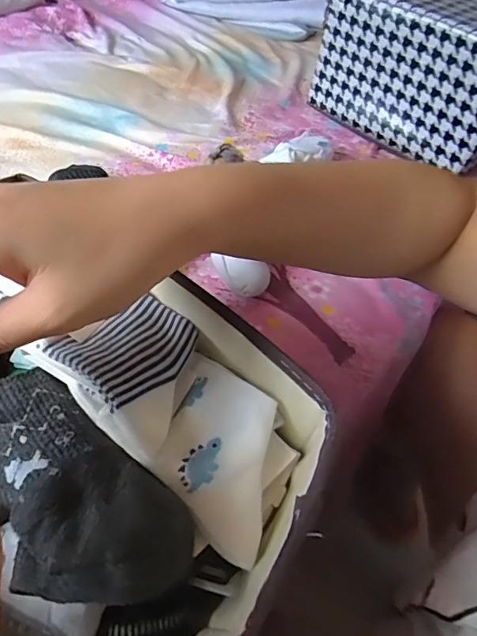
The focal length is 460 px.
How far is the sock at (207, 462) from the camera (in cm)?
24.1
